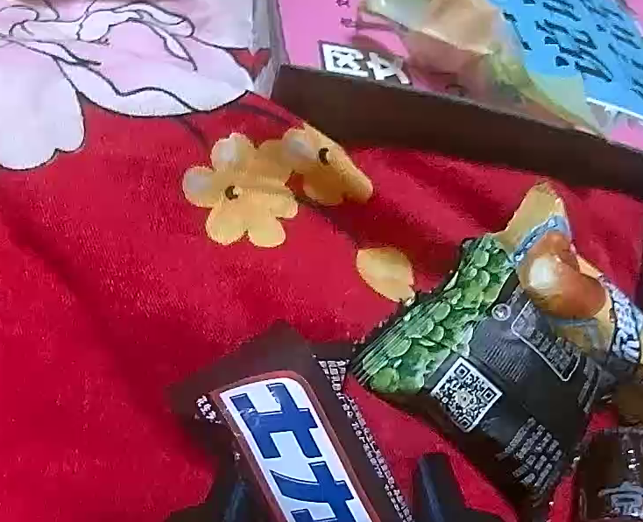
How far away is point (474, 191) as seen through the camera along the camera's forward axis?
143mm

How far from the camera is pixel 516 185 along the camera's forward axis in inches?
5.74

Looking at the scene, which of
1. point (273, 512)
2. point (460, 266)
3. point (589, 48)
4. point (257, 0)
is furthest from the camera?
point (589, 48)

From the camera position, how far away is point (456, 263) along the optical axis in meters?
0.14

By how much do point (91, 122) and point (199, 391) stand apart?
2.60 inches

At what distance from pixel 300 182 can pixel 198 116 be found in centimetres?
2.9

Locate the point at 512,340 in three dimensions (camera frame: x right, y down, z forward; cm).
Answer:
(4.3, 1.8, 11.7)

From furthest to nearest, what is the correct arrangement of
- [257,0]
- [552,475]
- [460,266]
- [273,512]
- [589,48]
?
[589,48] → [257,0] → [460,266] → [552,475] → [273,512]

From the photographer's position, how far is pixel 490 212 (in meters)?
0.14

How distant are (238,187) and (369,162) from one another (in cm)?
3.4

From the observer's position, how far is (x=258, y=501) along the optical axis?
3.77 inches

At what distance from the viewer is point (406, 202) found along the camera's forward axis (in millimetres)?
137

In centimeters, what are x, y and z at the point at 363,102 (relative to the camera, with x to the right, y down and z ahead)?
(1.0, -3.9, 12.8)

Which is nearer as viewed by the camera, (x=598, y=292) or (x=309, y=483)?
(x=309, y=483)

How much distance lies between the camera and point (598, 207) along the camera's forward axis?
15.6 cm

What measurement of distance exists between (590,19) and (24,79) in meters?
0.27

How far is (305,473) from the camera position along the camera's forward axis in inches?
3.76

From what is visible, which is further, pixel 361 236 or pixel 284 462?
pixel 361 236

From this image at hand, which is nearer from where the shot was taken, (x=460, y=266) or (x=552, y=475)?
(x=552, y=475)

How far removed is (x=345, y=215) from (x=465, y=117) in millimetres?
41

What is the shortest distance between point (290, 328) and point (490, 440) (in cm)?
5.2

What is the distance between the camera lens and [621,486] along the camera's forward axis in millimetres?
118

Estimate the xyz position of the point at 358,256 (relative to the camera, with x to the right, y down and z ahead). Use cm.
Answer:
(0.9, -0.1, 13.6)
